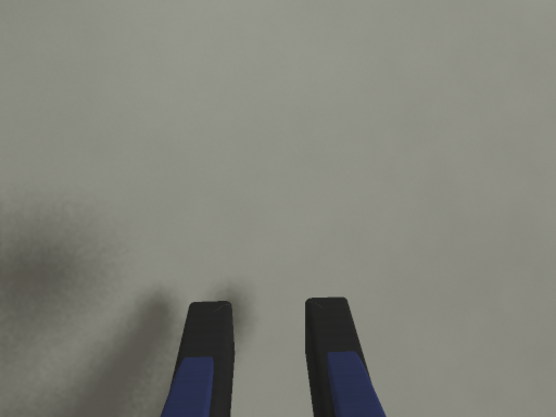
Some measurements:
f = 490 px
What's the distance from my viewpoint to the spot at pixel (538,207)?
A) 112 millimeters
B) 211 millimeters
B)
If you measured from the camera, would the spot at pixel (24,41) or the spot at pixel (504,37) be closer?
A) the spot at pixel (24,41)
B) the spot at pixel (504,37)
A)
what is distance of the spot at pixel (114,133) to the camera
A) 157 millimeters
B) 236 millimeters
A)
Please report the distance between the lens and the spot at pixel (508,152).
A) 107 millimeters
B) 203 millimeters
B)
